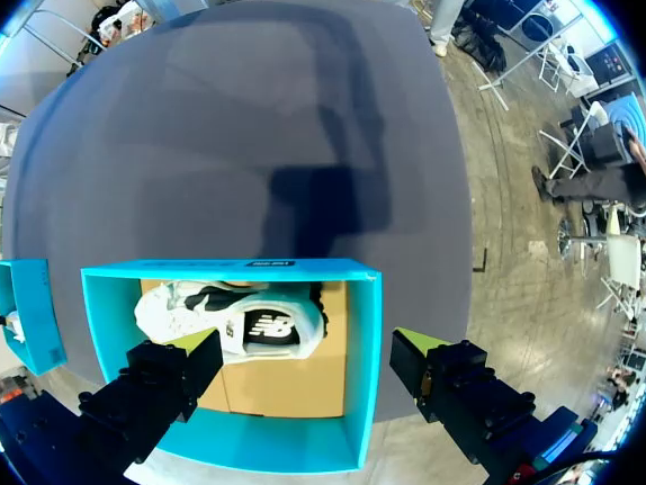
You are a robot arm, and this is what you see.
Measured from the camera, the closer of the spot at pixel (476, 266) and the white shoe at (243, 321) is the white shoe at (243, 321).
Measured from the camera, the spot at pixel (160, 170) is 33 cm away.
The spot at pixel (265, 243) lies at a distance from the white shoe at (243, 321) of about 13 cm.
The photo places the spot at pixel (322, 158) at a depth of 35 cm.
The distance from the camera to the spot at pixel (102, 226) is 32 cm.
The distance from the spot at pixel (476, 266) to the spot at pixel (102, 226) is 164 cm.
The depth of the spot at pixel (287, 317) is 30 cm.
